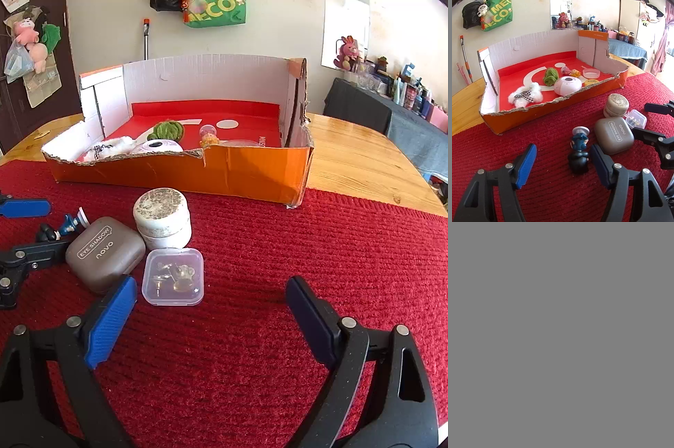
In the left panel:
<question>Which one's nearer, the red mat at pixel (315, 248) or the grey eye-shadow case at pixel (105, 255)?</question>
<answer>grey eye-shadow case</answer>
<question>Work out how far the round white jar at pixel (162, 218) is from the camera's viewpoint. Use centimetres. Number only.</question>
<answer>11.7</answer>
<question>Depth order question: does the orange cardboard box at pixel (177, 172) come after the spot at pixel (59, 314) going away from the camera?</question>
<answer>yes</answer>
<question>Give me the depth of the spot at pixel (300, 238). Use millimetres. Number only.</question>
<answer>147</answer>
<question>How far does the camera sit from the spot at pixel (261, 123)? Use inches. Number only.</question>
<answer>11.4</answer>
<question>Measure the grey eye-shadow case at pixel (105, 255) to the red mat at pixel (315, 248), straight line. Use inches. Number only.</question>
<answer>5.4</answer>
